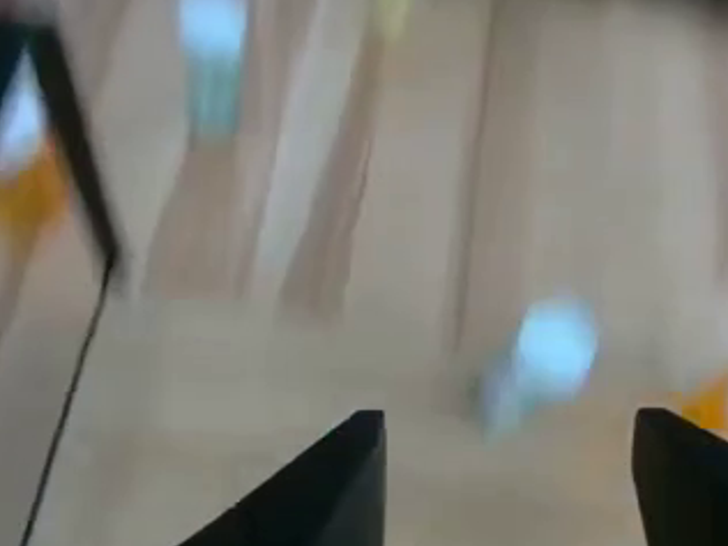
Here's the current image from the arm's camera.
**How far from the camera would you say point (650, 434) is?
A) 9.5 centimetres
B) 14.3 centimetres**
A)

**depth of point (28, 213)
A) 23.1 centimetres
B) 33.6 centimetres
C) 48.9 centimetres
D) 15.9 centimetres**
B)

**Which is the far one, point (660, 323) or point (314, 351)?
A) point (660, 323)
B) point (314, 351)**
A)

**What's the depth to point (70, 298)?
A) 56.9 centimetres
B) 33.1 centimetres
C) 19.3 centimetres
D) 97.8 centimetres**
B)

